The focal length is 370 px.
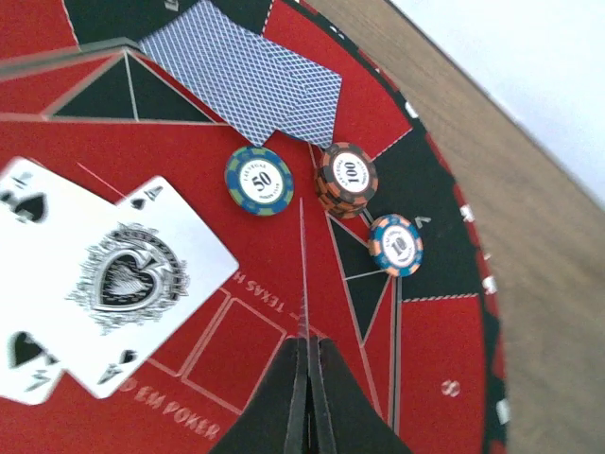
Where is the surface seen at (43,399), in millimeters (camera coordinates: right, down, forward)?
(-100, 67, 142)

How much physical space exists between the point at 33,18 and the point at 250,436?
0.220 meters

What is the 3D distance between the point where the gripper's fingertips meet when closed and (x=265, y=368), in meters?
0.102

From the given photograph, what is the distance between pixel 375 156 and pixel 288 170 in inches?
3.11

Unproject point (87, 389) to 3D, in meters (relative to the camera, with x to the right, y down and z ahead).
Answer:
(-0.088, 0.067, 0.151)

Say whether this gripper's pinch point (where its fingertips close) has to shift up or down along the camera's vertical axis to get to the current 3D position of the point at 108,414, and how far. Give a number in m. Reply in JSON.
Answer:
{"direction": "down", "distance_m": 0.044}

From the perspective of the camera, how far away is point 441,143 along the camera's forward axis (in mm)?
311

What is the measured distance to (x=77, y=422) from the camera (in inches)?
5.78

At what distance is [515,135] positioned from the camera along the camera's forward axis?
37.5 centimetres

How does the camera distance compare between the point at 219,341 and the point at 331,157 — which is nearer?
the point at 219,341

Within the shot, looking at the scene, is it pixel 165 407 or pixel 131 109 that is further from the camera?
pixel 131 109

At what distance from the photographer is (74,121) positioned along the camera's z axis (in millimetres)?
175

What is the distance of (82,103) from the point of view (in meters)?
0.179

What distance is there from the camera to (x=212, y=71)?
216 mm

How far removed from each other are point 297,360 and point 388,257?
0.166m

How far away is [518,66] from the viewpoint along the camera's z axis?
0.358 metres

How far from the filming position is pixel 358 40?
29.5 centimetres

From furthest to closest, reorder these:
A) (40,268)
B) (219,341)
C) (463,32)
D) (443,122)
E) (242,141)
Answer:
(463,32) > (443,122) > (242,141) > (219,341) > (40,268)

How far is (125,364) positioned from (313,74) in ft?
0.670

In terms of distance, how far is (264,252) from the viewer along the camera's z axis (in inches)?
8.06

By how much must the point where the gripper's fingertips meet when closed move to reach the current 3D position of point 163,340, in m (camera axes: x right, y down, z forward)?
(-0.064, 0.017, 0.072)

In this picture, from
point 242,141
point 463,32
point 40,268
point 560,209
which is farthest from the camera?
point 560,209

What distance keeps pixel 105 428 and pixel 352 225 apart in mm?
167

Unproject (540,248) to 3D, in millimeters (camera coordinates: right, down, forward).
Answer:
(224, 20, 342)

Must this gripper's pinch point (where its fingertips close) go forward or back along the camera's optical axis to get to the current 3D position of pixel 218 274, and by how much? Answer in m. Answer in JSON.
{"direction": "forward", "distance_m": 0.093}

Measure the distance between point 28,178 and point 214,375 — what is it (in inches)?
4.79

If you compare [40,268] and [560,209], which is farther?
[560,209]
